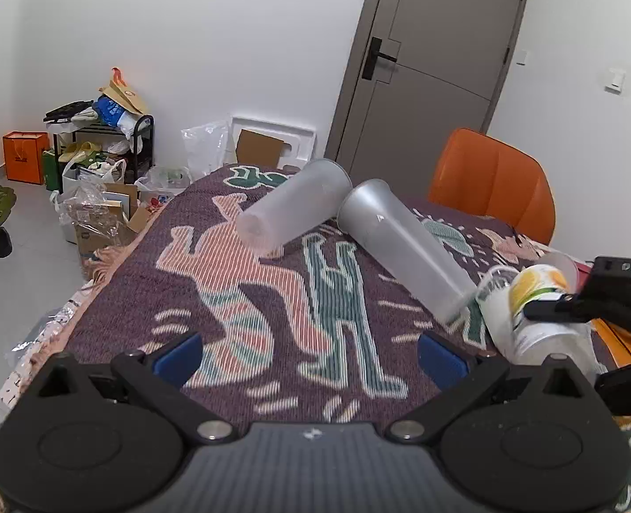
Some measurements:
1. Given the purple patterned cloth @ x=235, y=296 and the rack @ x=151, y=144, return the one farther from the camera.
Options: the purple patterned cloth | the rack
the rack
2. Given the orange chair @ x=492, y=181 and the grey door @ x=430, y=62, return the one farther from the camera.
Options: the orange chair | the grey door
the grey door
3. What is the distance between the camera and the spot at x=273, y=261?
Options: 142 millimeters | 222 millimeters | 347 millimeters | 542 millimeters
347 millimeters
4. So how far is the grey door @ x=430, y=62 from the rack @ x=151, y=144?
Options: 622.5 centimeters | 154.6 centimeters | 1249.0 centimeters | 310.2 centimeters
154.6 centimeters
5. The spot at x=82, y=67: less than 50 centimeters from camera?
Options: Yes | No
No
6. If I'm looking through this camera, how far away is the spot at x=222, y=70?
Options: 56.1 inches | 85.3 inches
56.1 inches
